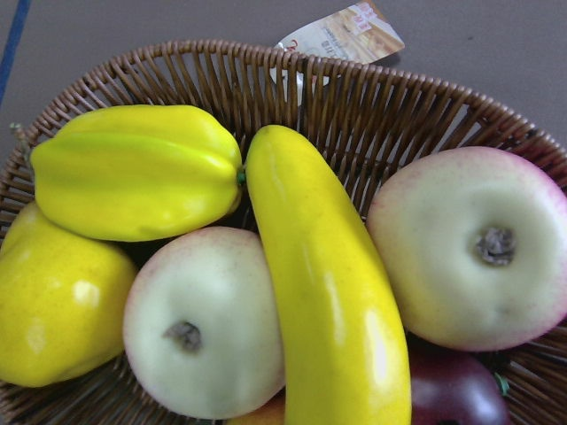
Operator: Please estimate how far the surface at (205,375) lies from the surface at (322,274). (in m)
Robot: About 0.060 m, straight-line.
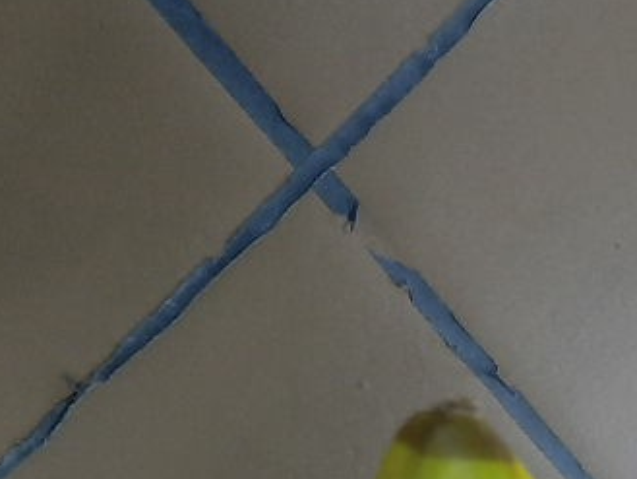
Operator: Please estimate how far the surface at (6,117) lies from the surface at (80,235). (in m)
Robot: About 0.043 m, straight-line.
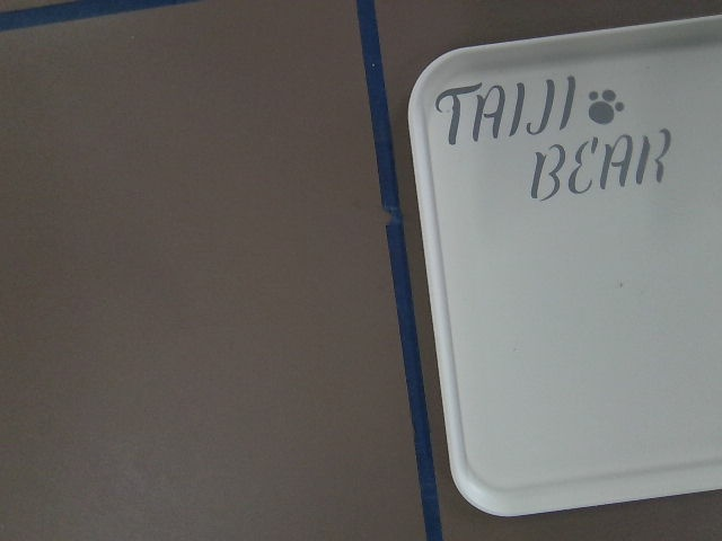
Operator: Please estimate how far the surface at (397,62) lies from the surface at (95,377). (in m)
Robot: About 0.255 m, straight-line.
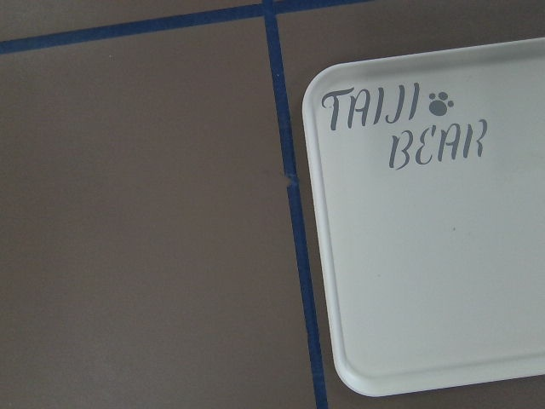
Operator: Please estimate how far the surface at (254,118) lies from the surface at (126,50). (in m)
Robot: About 0.115 m, straight-line.
